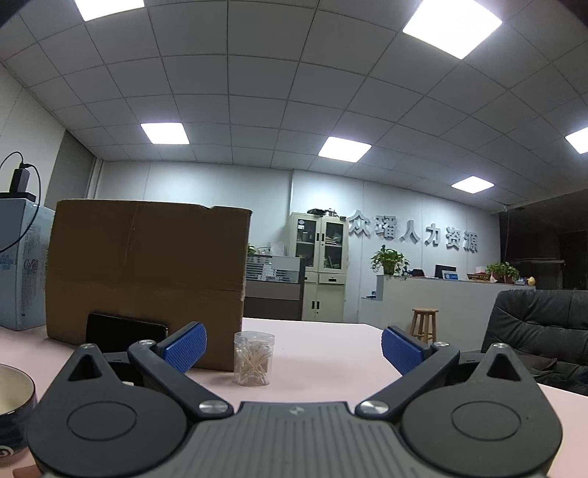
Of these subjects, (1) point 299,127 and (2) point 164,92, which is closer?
(2) point 164,92

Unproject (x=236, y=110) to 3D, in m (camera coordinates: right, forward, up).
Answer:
(-0.664, 2.728, 1.695)

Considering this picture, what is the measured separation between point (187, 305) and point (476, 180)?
4780 mm

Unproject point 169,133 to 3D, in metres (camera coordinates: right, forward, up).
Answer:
(-1.678, 3.127, 1.706)

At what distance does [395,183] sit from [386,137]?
1.56m

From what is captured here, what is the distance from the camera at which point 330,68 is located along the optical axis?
196.9cm

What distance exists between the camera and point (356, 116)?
8.858 feet

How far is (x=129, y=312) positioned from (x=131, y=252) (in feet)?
0.36

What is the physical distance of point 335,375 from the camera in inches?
18.77

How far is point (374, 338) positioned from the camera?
843 millimetres

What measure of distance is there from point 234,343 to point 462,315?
3.38 meters

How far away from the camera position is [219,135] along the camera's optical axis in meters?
3.29

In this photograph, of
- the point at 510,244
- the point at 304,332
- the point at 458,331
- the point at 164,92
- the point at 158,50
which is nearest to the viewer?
the point at 304,332

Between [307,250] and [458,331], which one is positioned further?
[307,250]

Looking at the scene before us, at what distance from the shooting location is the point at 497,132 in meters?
2.33

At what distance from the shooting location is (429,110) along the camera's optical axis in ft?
7.64

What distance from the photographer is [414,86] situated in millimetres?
2007

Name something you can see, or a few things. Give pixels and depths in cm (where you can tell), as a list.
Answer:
- pink table [331, 364]: 54.9 cm
- bowl [15, 401]
- jar [254, 359]: 41.3 cm
